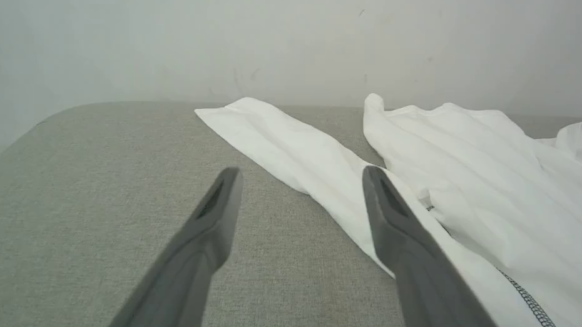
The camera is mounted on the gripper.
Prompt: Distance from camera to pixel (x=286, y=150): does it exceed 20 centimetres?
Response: Yes.

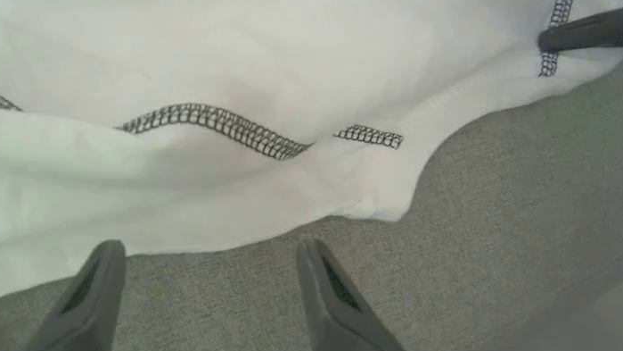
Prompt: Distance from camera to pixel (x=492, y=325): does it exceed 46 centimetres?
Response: No.

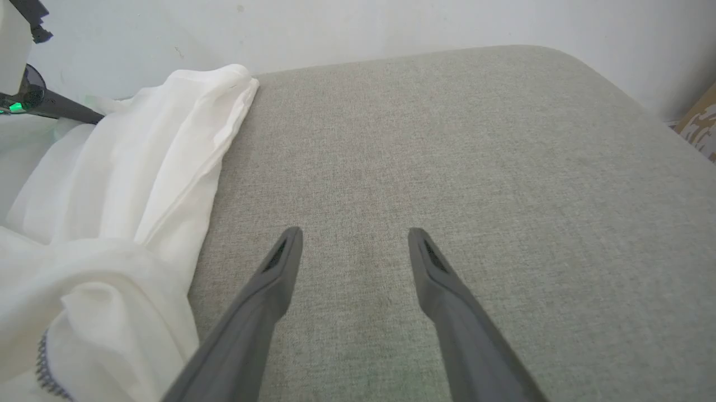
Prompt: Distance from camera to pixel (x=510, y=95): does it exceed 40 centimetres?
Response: No.

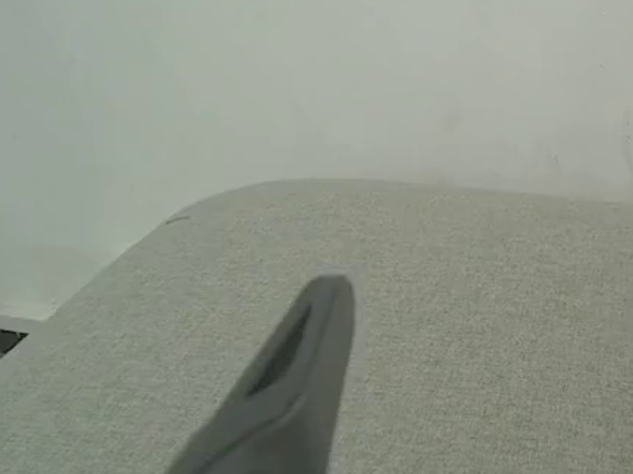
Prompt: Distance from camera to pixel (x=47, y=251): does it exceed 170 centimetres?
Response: No.

